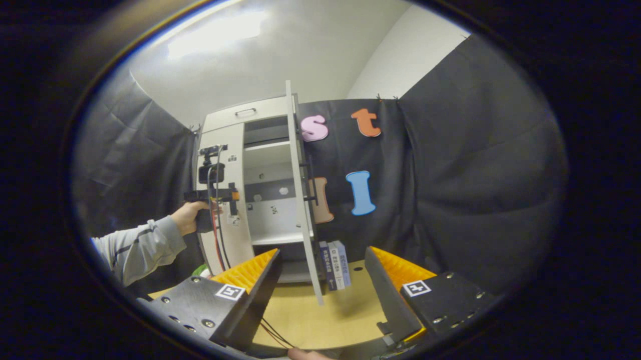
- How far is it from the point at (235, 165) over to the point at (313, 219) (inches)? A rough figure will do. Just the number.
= 16
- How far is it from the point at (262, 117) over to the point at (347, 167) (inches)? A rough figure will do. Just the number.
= 24
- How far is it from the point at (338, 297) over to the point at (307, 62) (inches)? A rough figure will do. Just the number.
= 107
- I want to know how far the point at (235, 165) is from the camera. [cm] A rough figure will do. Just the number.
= 61
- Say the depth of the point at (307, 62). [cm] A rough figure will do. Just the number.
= 162
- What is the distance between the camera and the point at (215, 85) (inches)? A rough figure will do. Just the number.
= 61
